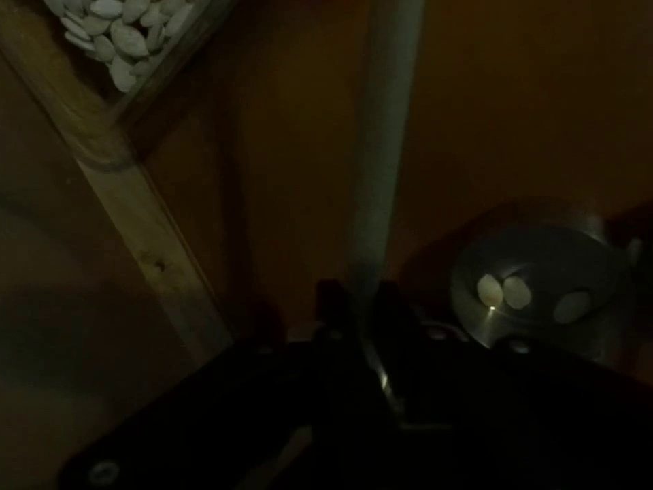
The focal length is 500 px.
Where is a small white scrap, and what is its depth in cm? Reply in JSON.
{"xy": [489, 290], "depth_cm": 24.5}
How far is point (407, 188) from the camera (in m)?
0.257
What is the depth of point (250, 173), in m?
0.295
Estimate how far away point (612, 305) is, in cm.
22.5
